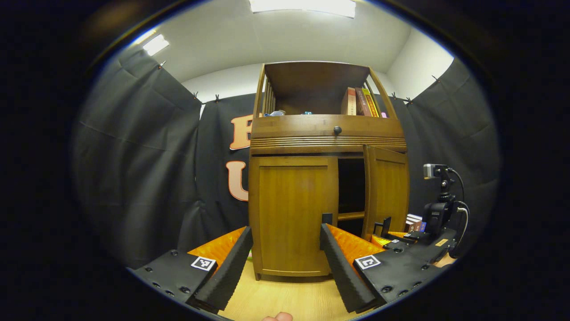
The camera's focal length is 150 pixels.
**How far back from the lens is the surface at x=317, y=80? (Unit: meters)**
About 0.720 m from the camera.

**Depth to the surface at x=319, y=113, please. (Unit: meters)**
Its depth is about 0.883 m.

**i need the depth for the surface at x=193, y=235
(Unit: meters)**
0.737 m or so.

